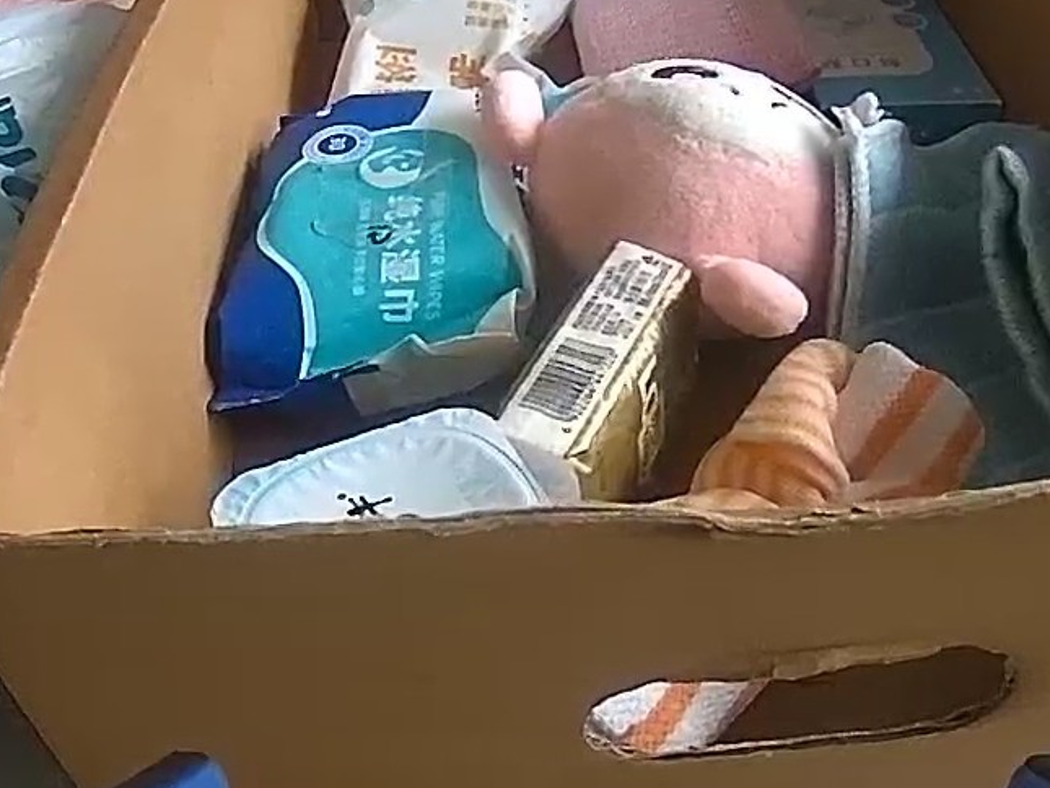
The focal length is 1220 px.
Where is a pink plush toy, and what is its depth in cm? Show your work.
Position in the image: (702, 183)
Endpoints: (526, 199), (835, 199)
Size in the image = 835 - 526 = 309 px
Real size: about 8.5 cm
Distance from the camera = focal length * real size / size in the image = 1220 * 8.5 / 309 = 33.6 cm
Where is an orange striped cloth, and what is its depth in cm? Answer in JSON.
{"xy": [840, 435], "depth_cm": 28.8}
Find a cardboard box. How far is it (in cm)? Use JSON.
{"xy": [433, 663], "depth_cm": 19.8}
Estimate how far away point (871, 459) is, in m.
0.29
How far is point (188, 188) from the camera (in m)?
0.31
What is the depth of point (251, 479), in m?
0.25
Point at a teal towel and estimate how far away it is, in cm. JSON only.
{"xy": [1019, 272], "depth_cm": 31.0}
